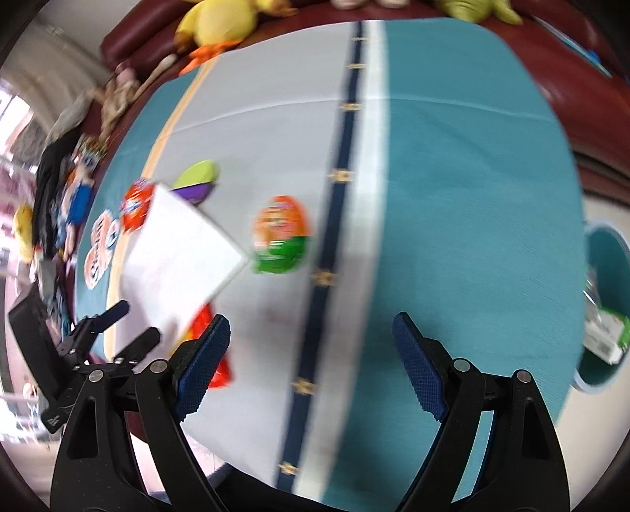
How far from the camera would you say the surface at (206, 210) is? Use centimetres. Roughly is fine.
25
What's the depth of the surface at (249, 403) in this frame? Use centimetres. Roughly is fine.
18
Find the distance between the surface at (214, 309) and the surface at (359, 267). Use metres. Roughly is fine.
0.14
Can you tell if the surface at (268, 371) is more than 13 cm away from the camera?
Yes
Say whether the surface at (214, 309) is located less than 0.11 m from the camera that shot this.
No
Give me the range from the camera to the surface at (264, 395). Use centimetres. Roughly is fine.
18
